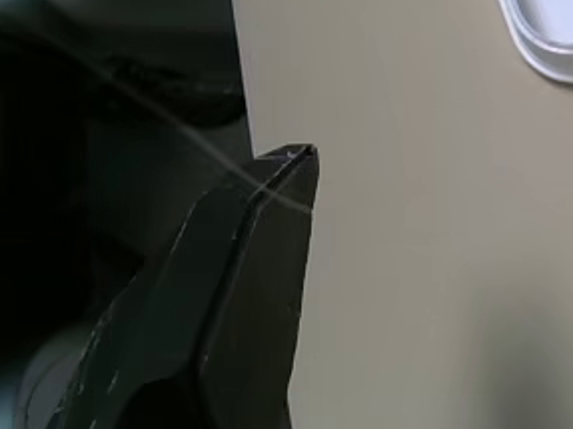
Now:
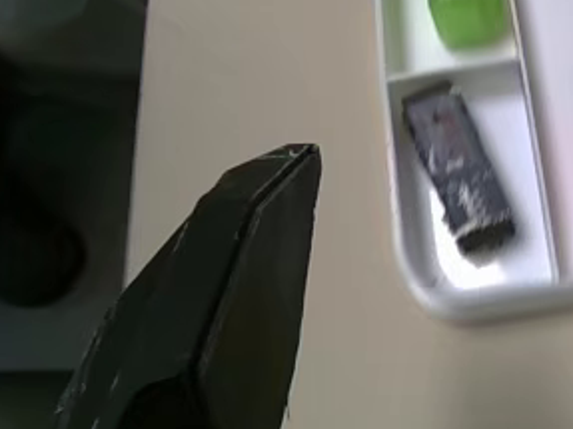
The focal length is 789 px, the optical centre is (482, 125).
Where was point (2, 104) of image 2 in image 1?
[73, 72]
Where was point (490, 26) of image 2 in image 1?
out of view
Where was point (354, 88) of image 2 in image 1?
out of view
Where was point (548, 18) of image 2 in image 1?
out of view
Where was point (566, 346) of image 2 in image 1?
out of view
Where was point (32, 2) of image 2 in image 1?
out of view
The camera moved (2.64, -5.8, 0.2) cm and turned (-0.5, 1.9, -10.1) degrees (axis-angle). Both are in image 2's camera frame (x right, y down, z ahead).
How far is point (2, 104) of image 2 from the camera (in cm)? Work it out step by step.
Same point in image 1: (73, 72)
Lens distortion: small
Without the rotation = (73, 72) rotated by (0.5, -1.9, 10.1) degrees = (56, -10)
Shift in y = -10 − 104 = -114 px
Pixels from centre = -10 − 125 = -135 px
Depth = (focal length × move down − pixels from centre × move ahead) ÷ shift = (789 × (-5.8) − (-135) × 0.2) ÷ (-114) = (-4576.2 − (-27)) ÷ (-114) = -4549.2 ÷ (-114) = 39.9 cm
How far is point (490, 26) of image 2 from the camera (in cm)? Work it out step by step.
Same point in image 1: out of view, so can't triangulate
Estimated depth ≈ 21.6 cm
